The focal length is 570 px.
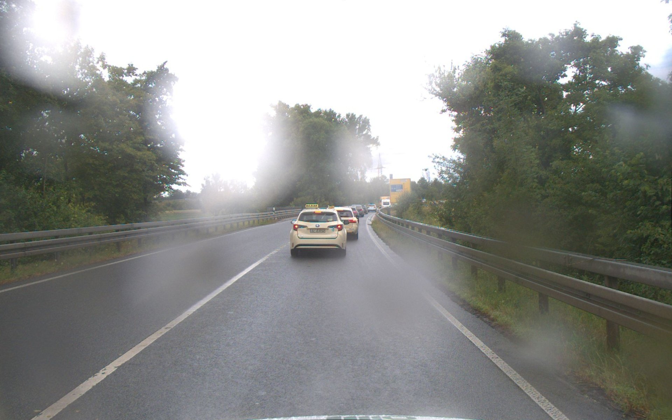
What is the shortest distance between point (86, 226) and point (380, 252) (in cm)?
1016

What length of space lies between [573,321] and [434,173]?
18.2 meters

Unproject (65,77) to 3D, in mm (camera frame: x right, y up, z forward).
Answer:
(-8729, 3888, 17862)

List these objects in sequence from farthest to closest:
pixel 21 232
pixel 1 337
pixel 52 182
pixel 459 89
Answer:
pixel 459 89 → pixel 52 182 → pixel 21 232 → pixel 1 337

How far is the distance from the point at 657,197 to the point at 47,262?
14126 millimetres

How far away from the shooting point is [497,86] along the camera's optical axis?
1761cm

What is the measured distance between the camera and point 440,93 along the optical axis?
2664cm

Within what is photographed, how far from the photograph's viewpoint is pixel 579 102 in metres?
16.6

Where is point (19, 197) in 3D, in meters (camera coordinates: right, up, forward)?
(-9.20, 0.25, 16.12)

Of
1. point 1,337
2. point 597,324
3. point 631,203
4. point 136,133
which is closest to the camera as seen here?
point 1,337

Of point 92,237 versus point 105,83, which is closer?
point 92,237

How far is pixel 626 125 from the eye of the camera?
9.50 metres

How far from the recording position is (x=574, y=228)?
11825 mm

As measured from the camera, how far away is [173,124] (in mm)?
27903

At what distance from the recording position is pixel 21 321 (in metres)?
7.57

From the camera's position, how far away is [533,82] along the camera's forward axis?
1725cm

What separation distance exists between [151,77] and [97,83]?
115 inches

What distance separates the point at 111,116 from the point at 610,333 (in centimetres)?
2431

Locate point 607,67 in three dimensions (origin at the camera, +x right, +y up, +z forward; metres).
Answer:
(7.60, 3.80, 16.18)

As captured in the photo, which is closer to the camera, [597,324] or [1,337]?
[1,337]

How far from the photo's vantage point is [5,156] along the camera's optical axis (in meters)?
16.6

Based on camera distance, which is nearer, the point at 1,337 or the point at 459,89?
the point at 1,337

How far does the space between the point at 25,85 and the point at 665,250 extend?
54.9 ft
